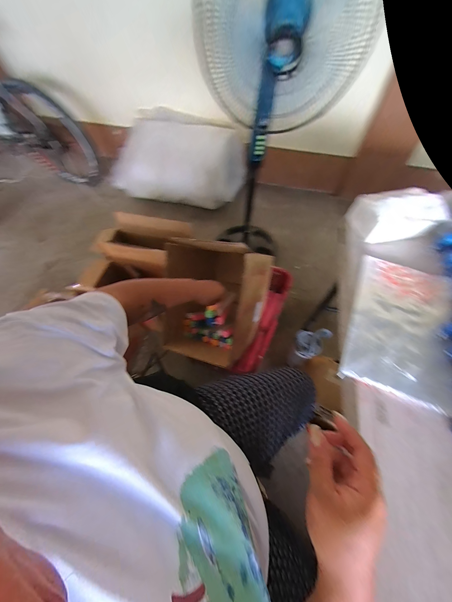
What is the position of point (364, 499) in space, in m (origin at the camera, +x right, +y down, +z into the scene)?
(0.124, 0.177, 0.179)

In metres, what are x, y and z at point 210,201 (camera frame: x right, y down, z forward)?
(-0.112, -0.727, 1.621)

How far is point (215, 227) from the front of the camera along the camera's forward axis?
1.764 m

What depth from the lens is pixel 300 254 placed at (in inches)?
56.29

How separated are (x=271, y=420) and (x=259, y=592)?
11.30 inches

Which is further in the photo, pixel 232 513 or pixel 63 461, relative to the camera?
pixel 232 513

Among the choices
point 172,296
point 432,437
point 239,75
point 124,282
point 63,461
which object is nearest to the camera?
point 63,461

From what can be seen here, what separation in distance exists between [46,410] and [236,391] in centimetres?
36.3

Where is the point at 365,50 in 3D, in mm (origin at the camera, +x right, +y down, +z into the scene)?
(343, -615, 560)

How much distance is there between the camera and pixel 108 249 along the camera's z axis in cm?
109.0

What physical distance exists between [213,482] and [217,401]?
251 mm

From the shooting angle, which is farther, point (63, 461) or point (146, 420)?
point (146, 420)

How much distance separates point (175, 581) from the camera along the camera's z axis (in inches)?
5.43

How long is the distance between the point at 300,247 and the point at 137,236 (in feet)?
3.346

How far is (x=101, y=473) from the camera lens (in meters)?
0.148

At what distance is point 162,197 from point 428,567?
6.487 ft

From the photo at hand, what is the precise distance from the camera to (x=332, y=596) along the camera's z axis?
0.511 ft

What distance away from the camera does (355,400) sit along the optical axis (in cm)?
30.9

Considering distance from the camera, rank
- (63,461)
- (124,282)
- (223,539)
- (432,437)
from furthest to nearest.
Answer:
(124,282) → (432,437) → (223,539) → (63,461)

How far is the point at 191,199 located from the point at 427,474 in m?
1.739

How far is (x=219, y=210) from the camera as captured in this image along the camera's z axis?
1704mm

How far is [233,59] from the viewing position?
614 millimetres

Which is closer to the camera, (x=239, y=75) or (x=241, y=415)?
(x=241, y=415)
